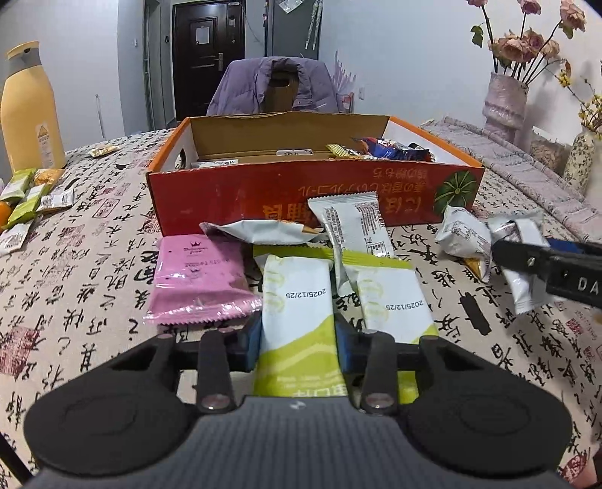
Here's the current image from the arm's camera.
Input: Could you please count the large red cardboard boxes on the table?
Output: There is one large red cardboard box on the table.
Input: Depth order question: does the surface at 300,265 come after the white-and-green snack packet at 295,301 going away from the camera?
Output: Yes.
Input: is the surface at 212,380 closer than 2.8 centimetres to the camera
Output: No.
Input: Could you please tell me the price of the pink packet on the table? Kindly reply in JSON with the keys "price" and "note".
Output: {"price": null, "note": "The price of the pink packet can't be told from this photo."}
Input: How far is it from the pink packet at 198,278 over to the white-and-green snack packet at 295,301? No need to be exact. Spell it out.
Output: Six centimetres.
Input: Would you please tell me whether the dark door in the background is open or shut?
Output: It is shut.
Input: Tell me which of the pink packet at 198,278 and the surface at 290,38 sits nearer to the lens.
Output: The pink packet at 198,278.
